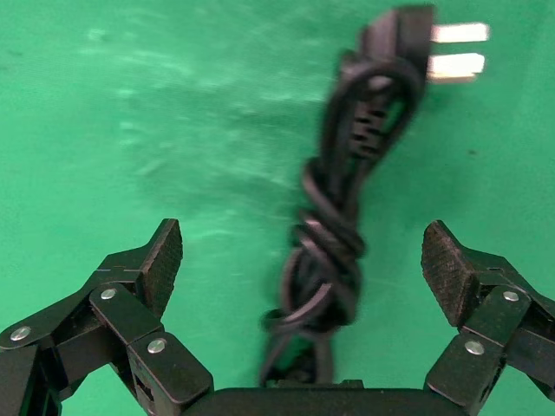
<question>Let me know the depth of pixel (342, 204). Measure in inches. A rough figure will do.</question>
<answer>Somewhere near 7 inches.</answer>
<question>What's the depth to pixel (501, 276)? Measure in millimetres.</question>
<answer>Pixel (501, 276) sits about 116 millimetres away.</answer>
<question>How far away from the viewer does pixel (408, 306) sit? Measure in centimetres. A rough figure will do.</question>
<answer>The depth is 21 centimetres.</answer>
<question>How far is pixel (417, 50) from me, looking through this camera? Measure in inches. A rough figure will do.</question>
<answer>I'd say 6 inches.</answer>
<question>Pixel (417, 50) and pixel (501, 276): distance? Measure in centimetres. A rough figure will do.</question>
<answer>Estimated: 10 centimetres.</answer>
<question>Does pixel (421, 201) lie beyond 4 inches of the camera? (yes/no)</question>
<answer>Yes</answer>
